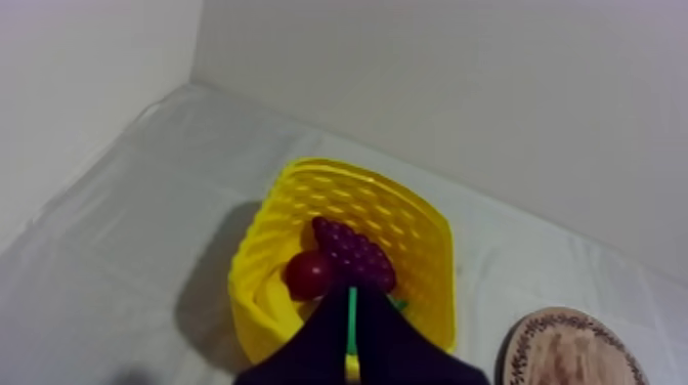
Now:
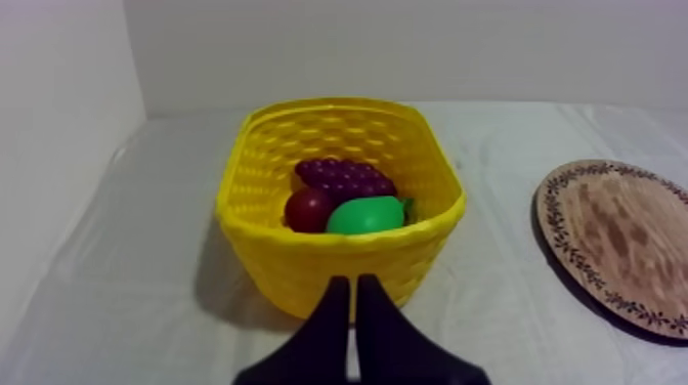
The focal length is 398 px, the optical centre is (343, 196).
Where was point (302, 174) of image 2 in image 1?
[317, 230]
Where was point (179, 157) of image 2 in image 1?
[204, 141]
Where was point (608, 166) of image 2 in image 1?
[588, 323]
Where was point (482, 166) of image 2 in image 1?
[479, 278]
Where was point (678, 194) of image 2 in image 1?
[635, 372]
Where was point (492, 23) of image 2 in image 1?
[550, 138]
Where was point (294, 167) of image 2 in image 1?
[312, 219]
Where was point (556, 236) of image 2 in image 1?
[512, 379]
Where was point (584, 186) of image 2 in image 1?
[557, 336]
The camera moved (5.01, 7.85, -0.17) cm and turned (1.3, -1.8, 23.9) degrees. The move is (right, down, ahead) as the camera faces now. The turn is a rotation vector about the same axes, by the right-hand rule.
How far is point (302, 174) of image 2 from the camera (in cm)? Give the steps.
In image 1: (317, 230)
Lens distortion: small
Corrected for the turn = (317, 230) rotated by (-1.3, 1.8, -23.9) degrees = (347, 244)
Disparity in y = 244 − 174 = 70 px
Pixels from centre = 244 − 196 = 48 px
Depth = (focal length × move down − pixels from centre × move ahead) / disparity = (398 × 7.85 − 48 × (-0.17)) / 70 = (3124.3 − (-8.16)) / 70 = 3132.46 / 70 = 44.7 cm
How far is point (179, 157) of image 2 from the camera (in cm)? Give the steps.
In image 1: (204, 141)
Lens distortion: too large to triangulate
Depth by eye ≈ 57.2 cm
